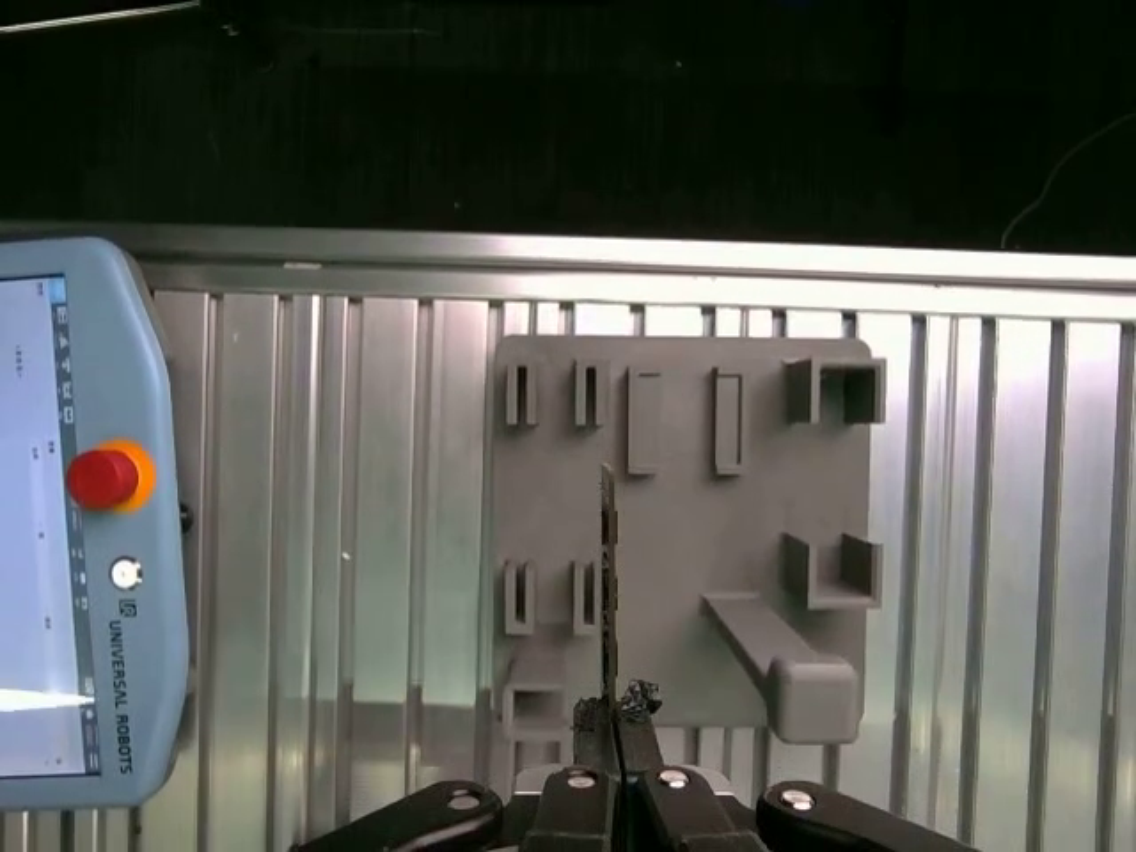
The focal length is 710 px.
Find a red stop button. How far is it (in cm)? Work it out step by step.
Position in the image: (100, 474)
Endpoints: (102, 449), (102, 510)
Size in pixels = 510 − 449 = 61 px
Physical size ≈ 2.9 cm
Depth = focal length × physical size ÷ size in pixels = 710 × 2.9 ÷ 61 = 33.8 cm
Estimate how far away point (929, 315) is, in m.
0.393
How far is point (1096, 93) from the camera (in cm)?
116.0
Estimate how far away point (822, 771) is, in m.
0.399
